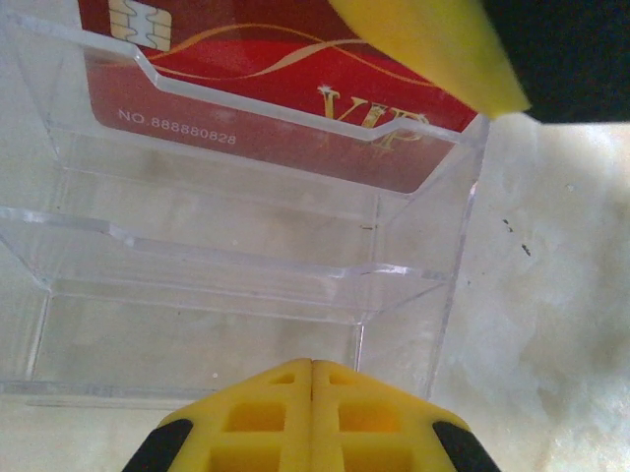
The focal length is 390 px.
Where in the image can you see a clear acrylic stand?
(247, 285)

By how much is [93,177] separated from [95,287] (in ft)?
0.11

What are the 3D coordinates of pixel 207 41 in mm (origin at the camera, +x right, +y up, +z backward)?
(-20, 38, -74)

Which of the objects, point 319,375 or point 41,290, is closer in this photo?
point 319,375

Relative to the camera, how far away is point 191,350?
0.409 ft

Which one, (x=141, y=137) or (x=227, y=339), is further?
(x=227, y=339)

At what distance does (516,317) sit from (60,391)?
0.17 meters

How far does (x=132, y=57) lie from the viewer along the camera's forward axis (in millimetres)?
74

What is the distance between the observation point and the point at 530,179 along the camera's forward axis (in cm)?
17.0

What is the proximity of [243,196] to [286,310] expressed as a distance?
0.138 ft

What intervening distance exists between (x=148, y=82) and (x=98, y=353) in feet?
0.27

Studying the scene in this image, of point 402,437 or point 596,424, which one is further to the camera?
point 596,424

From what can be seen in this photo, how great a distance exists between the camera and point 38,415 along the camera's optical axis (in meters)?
0.11

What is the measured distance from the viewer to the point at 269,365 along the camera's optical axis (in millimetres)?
132

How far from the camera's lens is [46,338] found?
0.11 metres

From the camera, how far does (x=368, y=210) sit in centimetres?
14.6

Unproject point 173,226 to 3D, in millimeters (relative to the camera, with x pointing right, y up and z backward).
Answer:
(-44, 4, -125)

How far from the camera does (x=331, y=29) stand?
0.07m
